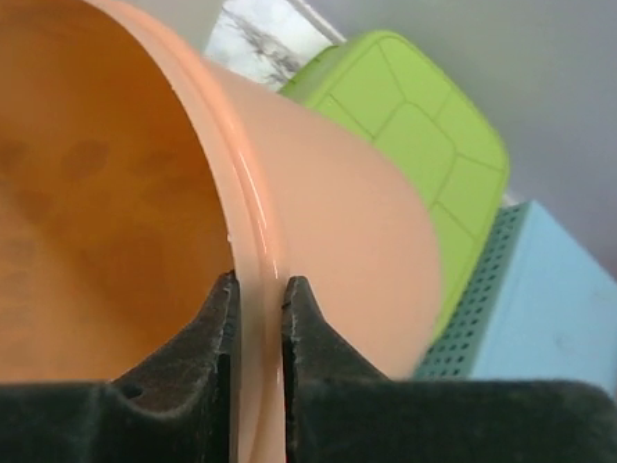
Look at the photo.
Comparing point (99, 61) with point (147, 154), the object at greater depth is point (147, 154).
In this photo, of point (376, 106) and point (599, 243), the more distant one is point (599, 243).
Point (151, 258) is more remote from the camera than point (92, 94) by 0.041 m.
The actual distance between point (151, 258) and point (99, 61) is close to 0.101 m.
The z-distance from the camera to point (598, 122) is 0.604 m.
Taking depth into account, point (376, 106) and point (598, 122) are 0.260 m apart.
